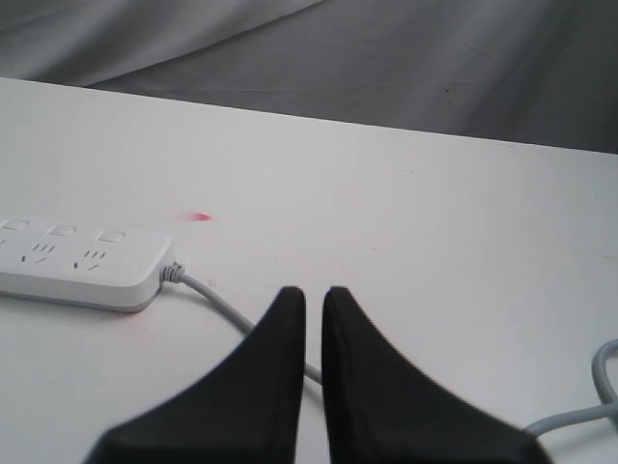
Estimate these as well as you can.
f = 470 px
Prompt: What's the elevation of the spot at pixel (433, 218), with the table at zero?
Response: 0.0 cm

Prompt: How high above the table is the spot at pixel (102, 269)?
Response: 3.1 cm

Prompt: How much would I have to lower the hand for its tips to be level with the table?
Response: 17.8 cm

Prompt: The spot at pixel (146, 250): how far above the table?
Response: 3.0 cm

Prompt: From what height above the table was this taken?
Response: 27.2 cm

